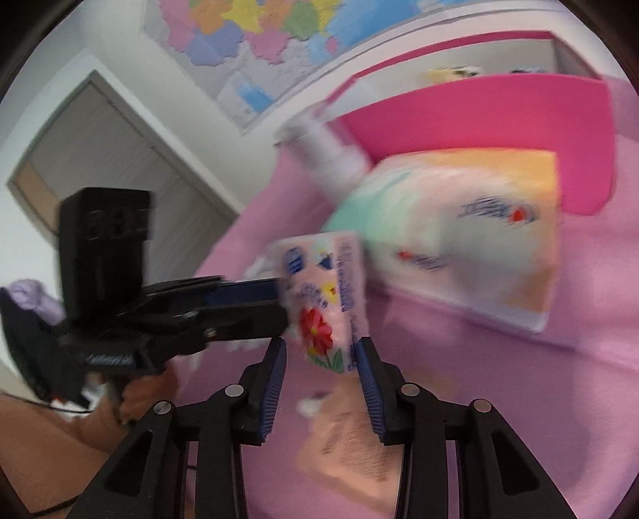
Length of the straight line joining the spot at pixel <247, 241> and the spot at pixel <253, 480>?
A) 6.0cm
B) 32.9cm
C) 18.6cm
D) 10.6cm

B)

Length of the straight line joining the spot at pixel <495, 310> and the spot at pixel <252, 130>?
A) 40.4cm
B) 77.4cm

B)

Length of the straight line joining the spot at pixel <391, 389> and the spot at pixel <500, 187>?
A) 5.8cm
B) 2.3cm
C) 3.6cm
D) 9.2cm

D)

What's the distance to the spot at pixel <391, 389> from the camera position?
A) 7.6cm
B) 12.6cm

A)

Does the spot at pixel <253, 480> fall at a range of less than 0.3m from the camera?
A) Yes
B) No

A)

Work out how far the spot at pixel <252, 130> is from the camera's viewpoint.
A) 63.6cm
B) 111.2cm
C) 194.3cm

A)

